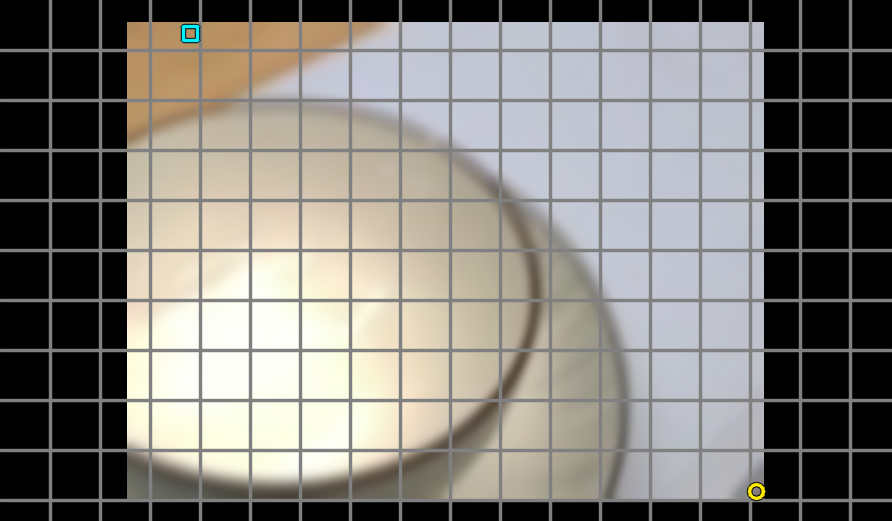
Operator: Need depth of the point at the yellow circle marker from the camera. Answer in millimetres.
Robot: About 291 millimetres.
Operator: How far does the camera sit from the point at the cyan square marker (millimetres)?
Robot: About 443 millimetres.
